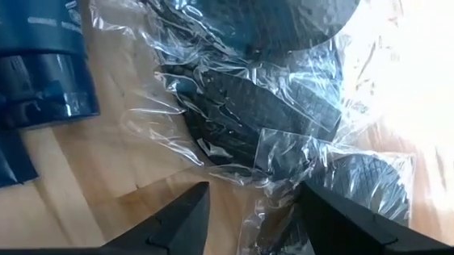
the blue tube at <29, 57> left-right offset = left: 6.1 cm
Tool tip up/down in camera frame to the blue tube at <29, 57> = up
